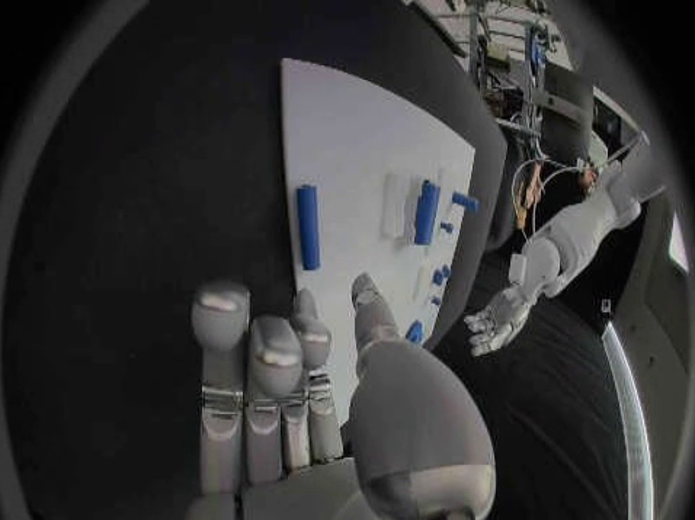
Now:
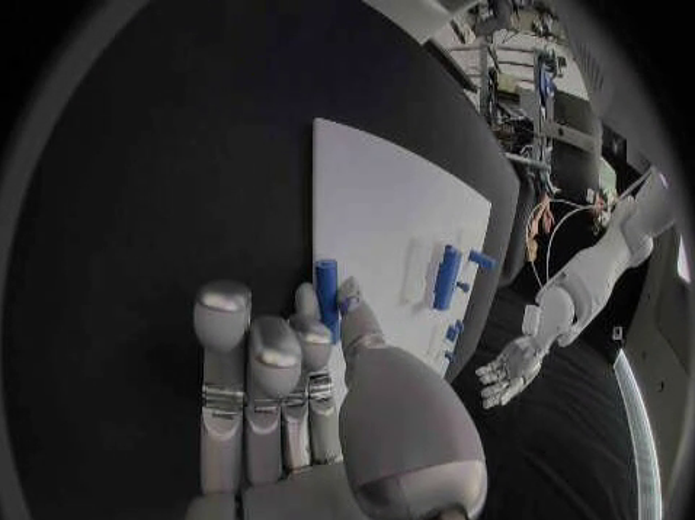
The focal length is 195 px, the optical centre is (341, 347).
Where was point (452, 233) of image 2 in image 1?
[433, 170]
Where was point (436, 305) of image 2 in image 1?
[418, 240]
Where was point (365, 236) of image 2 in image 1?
[342, 165]
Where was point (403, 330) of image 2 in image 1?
[386, 266]
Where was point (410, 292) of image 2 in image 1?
[390, 226]
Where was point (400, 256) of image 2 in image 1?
[379, 188]
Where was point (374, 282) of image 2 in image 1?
[353, 212]
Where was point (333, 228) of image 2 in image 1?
[309, 157]
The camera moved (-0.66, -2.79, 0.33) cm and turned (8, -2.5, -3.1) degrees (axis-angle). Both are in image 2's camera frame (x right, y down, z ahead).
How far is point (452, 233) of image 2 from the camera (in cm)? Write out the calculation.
Same point in image 1: (433, 170)
Lens distortion: too large to triangulate
Depth ≈ 21.9 cm
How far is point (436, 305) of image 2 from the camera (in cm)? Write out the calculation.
Same point in image 1: (418, 240)
Lens distortion: too large to triangulate
Depth ≈ 21.6 cm
